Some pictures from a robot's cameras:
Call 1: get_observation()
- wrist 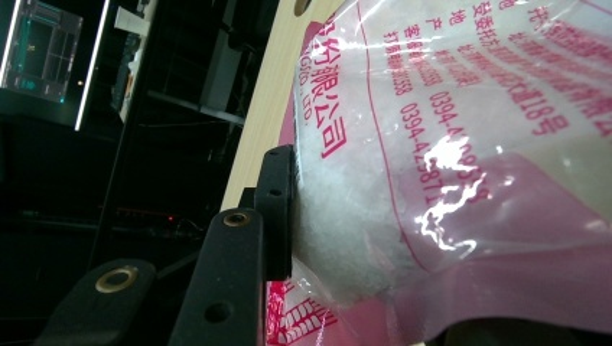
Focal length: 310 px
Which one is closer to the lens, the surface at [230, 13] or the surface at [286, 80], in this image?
The surface at [286, 80] is the nearer one.
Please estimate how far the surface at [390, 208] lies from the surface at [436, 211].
That's roughly 0.010 m.
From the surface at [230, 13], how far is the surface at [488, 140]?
Roughly 1.480 m.
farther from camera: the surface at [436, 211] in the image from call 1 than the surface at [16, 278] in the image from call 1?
no
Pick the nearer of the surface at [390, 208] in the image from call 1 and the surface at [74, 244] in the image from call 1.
Going with the surface at [390, 208] in the image from call 1.
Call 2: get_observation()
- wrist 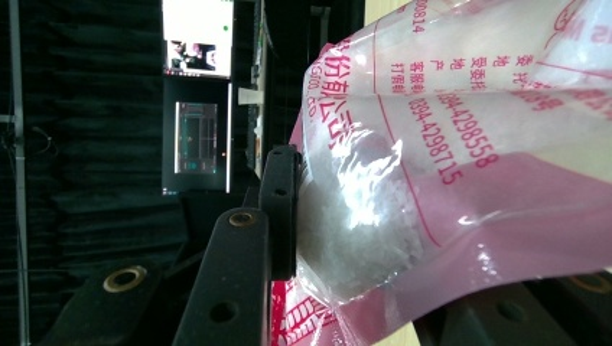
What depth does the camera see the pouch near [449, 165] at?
About 0.071 m.
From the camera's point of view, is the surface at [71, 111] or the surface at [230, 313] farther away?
I'd go with the surface at [71, 111].
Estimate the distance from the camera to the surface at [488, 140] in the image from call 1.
Its depth is about 0.064 m.
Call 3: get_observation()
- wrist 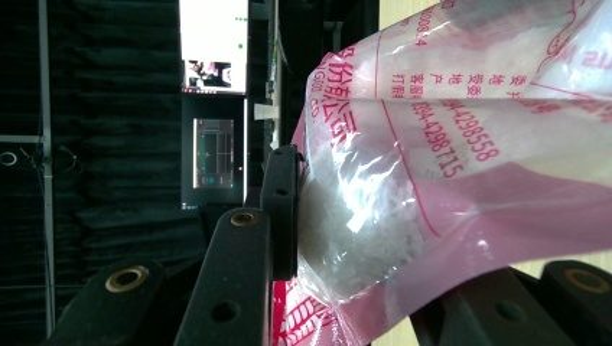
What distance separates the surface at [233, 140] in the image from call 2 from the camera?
1.841 m.
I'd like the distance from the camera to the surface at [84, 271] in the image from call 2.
The camera is 2.123 m from the surface at [84, 271] in the image from call 2.
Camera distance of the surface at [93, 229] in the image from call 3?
Roughly 2.148 m from the viewpoint.
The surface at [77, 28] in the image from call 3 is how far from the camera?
Approximately 2.072 m.
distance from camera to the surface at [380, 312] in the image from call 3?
The depth is 0.070 m.
